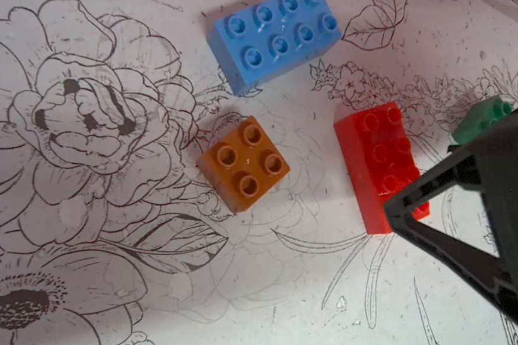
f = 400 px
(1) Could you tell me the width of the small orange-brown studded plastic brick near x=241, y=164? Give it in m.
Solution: Around 0.03 meters.
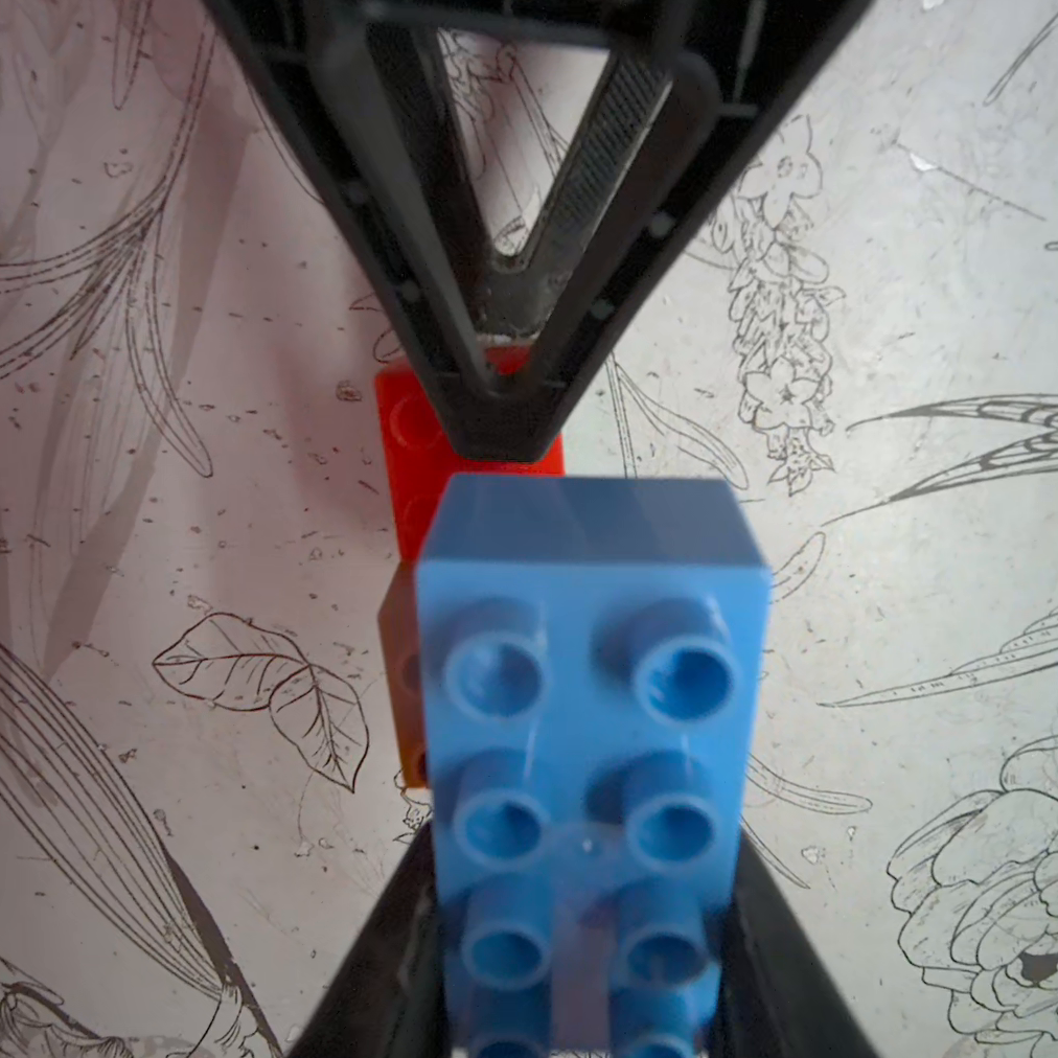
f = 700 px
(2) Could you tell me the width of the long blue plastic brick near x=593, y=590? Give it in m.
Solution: Around 0.03 meters.
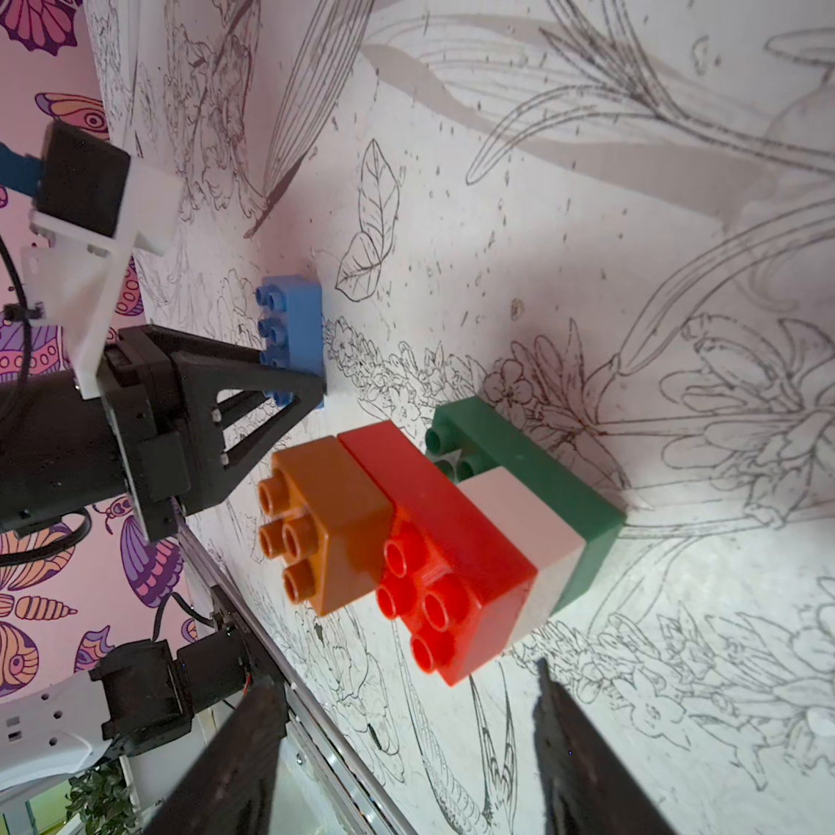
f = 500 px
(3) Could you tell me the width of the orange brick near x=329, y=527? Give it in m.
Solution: Around 0.03 meters.
